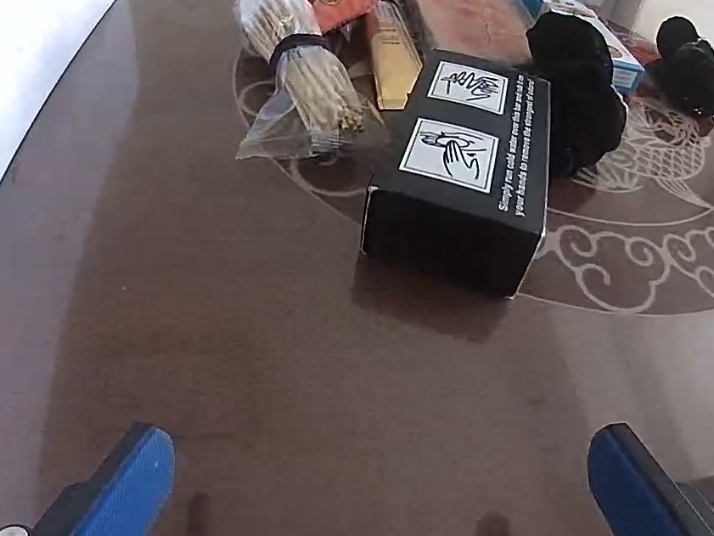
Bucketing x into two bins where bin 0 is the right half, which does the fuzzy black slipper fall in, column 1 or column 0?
column 0
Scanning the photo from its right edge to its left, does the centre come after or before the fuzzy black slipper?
after
